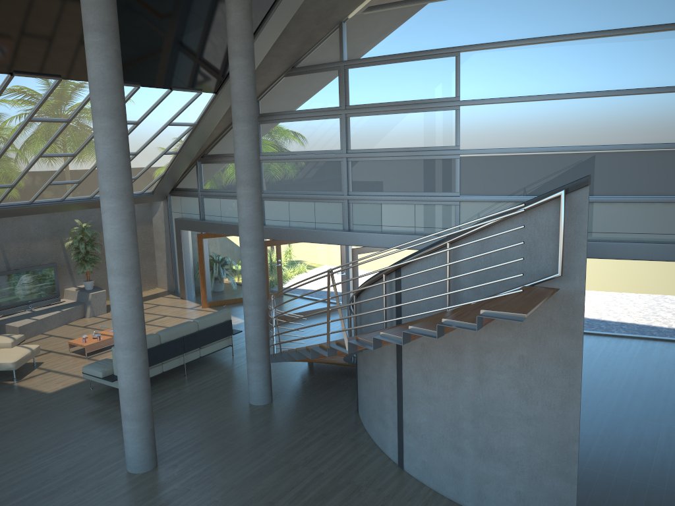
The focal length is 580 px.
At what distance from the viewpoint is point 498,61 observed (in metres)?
10.5

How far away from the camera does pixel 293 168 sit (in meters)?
13.2

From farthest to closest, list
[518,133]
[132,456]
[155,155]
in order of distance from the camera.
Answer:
[155,155]
[518,133]
[132,456]

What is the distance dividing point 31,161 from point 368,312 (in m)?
9.17

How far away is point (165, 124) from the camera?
12.6 m

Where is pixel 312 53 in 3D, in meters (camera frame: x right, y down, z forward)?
(-0.54, -4.25, 12.41)

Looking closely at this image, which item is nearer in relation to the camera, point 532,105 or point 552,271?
point 552,271

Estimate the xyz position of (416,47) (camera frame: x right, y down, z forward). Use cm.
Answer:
(150, -392, 1115)

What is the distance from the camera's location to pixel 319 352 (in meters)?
6.05

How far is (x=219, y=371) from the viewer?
1081 centimetres

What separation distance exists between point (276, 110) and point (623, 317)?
29.9 ft

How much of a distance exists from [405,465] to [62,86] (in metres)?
7.97

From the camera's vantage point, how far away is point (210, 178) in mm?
15159

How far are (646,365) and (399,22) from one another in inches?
307

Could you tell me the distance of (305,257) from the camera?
14.1 meters

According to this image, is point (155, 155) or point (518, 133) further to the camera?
point (155, 155)

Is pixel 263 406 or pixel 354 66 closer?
pixel 263 406

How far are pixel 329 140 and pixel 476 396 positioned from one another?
25.1 ft

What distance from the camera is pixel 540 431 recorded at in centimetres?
573

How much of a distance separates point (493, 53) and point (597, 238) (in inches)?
149

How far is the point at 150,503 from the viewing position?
22.0ft

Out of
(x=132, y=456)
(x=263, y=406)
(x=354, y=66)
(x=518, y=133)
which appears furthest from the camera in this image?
(x=354, y=66)

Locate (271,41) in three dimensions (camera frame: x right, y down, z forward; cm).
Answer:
(-126, -402, 1113)
